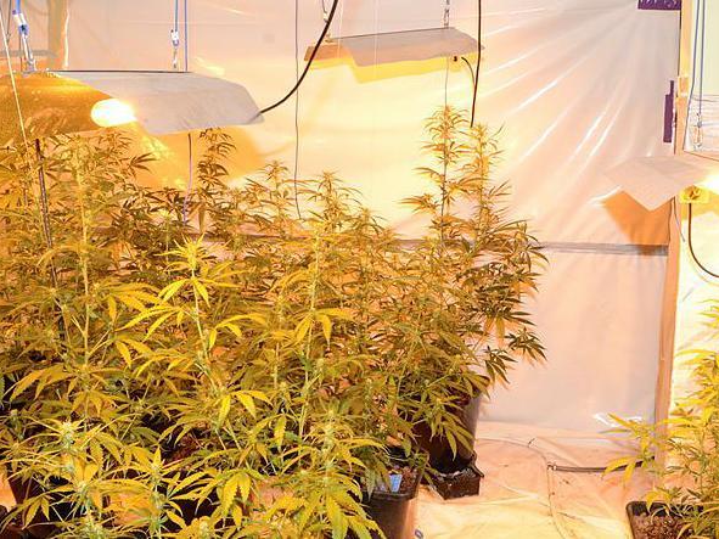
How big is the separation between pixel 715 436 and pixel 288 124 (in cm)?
249

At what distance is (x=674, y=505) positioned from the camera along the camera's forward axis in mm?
2505

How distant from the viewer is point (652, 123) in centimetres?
369

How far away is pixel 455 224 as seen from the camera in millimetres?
3585

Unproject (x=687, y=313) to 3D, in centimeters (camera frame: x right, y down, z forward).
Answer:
(115, 15, 299)

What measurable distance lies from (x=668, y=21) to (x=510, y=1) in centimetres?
67

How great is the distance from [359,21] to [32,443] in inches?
91.3

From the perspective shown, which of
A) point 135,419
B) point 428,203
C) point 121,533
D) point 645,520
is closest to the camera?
point 121,533

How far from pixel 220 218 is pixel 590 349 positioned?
1855mm

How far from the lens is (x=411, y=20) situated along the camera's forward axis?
3.80 meters

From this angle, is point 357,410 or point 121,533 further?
point 357,410

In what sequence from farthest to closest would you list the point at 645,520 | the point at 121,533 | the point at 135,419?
the point at 645,520 > the point at 135,419 > the point at 121,533

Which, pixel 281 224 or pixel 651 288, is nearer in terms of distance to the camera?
pixel 281 224

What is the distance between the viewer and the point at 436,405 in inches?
97.4

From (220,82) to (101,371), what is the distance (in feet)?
2.48

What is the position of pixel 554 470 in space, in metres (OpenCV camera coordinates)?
(0.83, 0.86, 3.65)

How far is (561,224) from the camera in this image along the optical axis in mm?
3844

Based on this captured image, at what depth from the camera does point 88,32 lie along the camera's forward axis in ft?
13.4

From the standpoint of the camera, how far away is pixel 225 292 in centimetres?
240

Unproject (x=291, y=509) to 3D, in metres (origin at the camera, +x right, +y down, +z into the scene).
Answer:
(-0.12, 0.44, 1.58)

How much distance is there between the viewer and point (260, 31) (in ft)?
13.0

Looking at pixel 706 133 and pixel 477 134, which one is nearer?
pixel 706 133

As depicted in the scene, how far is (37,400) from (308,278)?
89 cm
